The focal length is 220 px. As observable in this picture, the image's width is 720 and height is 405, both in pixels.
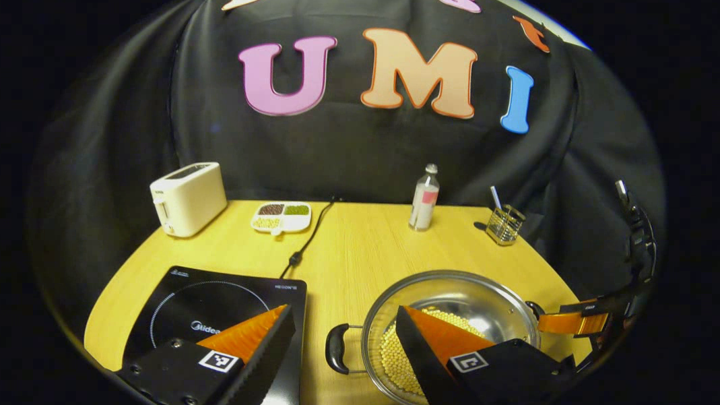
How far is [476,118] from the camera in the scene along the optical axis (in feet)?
1.843

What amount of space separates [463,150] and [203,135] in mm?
875

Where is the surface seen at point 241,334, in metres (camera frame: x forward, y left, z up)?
(0.084, 0.064, -0.081)

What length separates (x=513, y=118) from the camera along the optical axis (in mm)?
545

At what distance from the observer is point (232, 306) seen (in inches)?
8.77

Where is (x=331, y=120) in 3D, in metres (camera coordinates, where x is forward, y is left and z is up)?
(0.579, 0.080, 0.268)

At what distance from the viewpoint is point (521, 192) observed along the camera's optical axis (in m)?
0.679

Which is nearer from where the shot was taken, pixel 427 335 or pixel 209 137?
pixel 427 335

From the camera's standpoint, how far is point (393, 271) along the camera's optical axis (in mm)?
396

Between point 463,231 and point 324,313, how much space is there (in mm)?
453

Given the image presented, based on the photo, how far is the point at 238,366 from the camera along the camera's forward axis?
0.169 ft

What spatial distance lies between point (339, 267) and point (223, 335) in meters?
0.329

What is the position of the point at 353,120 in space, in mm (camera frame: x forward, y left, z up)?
(579, 14, 268)

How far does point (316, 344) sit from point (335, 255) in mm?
222

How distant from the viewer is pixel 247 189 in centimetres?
66.9

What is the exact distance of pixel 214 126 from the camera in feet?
1.860

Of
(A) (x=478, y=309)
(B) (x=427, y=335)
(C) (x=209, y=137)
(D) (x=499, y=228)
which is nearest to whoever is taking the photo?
(B) (x=427, y=335)

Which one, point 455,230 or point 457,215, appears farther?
point 457,215

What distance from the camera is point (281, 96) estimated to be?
537 mm

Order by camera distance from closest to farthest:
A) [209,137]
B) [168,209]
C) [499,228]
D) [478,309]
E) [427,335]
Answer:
[427,335]
[478,309]
[168,209]
[499,228]
[209,137]

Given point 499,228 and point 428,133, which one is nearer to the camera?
point 499,228

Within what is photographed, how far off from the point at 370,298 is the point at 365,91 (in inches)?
22.59

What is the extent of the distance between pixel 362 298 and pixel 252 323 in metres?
0.259
